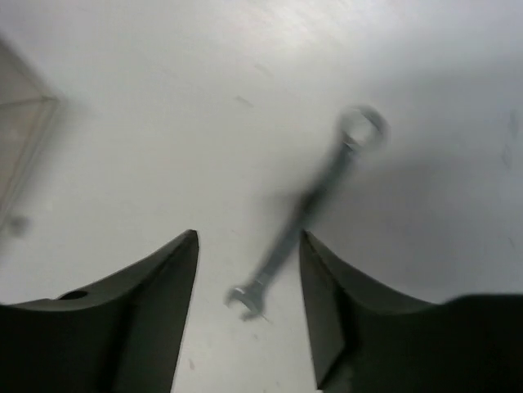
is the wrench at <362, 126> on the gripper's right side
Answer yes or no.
yes
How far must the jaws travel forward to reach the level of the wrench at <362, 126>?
around 64 mm
